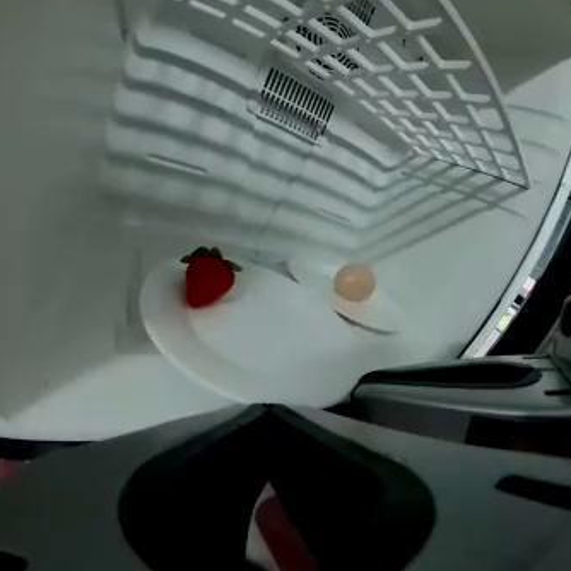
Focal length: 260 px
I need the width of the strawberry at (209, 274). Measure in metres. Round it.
0.03 metres or so.
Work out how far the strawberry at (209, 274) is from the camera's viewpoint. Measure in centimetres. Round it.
I'd estimate 16 centimetres.
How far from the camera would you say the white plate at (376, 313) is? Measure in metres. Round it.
I'd estimate 0.27 metres.
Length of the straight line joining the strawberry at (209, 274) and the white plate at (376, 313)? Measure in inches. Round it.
About 8 inches, straight-line.
